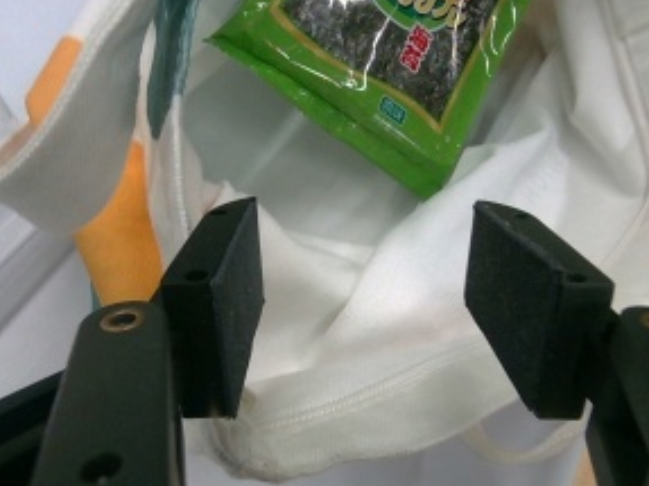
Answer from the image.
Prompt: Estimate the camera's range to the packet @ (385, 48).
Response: Depth: 208 millimetres.

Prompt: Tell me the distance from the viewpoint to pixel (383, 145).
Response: It's about 215 millimetres away.

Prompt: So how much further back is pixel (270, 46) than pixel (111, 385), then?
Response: Something like 134 millimetres.

